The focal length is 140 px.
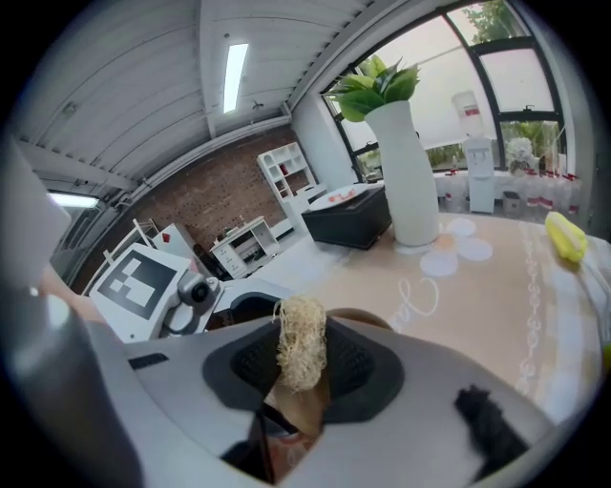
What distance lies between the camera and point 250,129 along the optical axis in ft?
7.977

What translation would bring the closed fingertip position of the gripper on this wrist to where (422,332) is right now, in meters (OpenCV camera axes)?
(0.133, 0.042, 0.013)

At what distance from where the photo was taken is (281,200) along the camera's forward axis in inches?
126.20

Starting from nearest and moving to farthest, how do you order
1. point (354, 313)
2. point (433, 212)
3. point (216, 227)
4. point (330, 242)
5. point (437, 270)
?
point (354, 313)
point (437, 270)
point (433, 212)
point (330, 242)
point (216, 227)

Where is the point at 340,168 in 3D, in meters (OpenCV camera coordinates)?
(0.706, -1.722, 2.900)

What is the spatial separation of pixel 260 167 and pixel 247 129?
0.886m

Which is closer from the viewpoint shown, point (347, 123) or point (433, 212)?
point (433, 212)

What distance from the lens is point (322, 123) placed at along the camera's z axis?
2450 millimetres

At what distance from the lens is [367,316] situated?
0.421ft

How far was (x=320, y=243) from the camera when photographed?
0.408 meters

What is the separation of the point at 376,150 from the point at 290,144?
6.368ft

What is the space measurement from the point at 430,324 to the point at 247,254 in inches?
132.85

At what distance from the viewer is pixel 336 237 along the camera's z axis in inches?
13.39

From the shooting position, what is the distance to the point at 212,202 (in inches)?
106.11

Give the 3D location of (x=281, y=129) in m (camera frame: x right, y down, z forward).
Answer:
(-0.679, -2.944, 2.990)

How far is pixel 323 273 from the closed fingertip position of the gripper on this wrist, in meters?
0.189

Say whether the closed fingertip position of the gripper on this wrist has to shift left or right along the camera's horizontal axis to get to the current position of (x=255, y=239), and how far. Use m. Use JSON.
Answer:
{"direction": "left", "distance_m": 1.190}

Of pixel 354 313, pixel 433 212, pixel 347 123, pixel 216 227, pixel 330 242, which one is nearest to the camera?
pixel 354 313

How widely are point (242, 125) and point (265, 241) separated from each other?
9.137 feet

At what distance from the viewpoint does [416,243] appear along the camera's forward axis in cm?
22.1

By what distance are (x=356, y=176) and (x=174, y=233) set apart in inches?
148.91

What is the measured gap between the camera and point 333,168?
9.940 ft

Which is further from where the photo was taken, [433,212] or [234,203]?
[234,203]

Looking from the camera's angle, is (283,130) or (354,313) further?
(283,130)

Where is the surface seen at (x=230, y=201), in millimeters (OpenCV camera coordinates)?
(-1714, -990, 2878)

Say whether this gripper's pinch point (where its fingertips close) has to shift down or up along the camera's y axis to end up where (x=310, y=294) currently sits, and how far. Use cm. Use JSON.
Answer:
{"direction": "down", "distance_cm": 3.5}

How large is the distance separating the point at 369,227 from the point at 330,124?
3.300m
